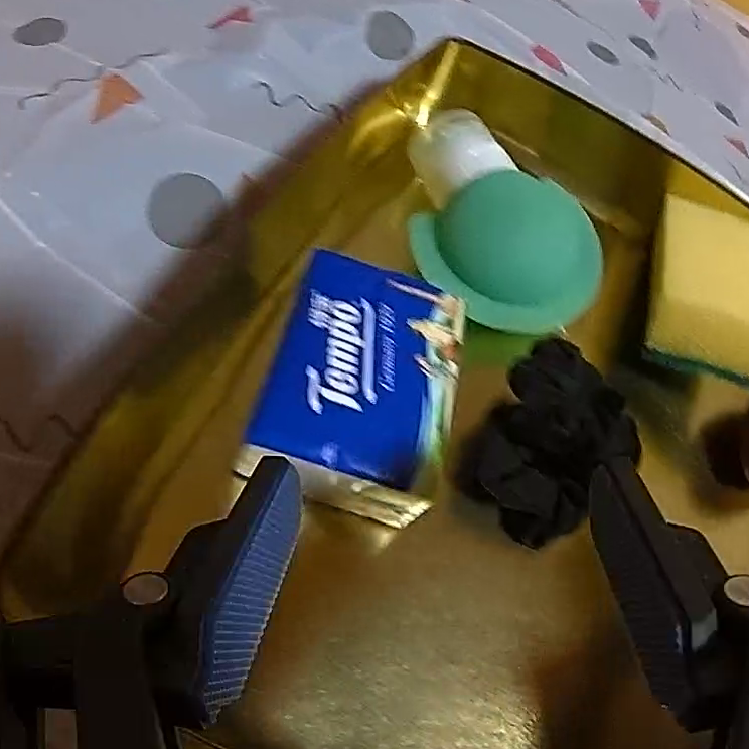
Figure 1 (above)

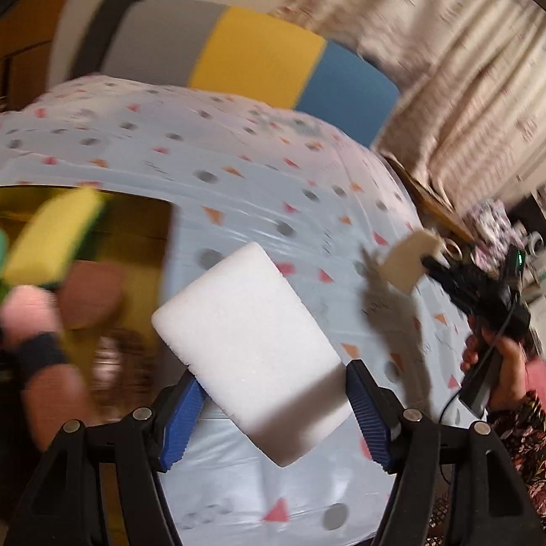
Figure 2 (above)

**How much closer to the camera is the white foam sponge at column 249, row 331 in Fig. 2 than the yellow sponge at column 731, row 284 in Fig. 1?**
4.8 inches

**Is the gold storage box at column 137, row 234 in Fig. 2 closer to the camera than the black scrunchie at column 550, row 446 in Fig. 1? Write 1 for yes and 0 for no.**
0

